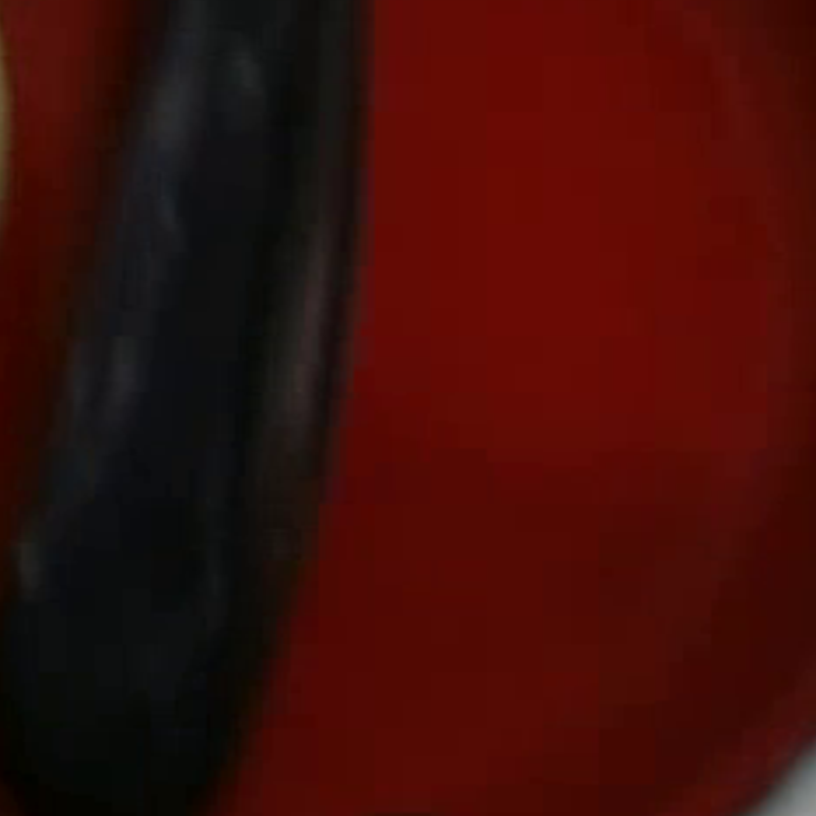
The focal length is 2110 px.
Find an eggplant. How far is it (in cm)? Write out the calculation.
Position in the image: (197, 295)
Opposite edges: (97, 234), (350, 291)
Apparent size = sqrt((350 - 97)^2 + (291 - 234)^2) = 259 px
Physical size ≈ 3.7 cm
Distance from the camera = focal length * physical size / apparent size = 2110 * 3.7 / 259 = 30.1 cm
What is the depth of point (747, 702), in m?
0.291
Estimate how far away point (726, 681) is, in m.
0.300
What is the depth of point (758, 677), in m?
0.295
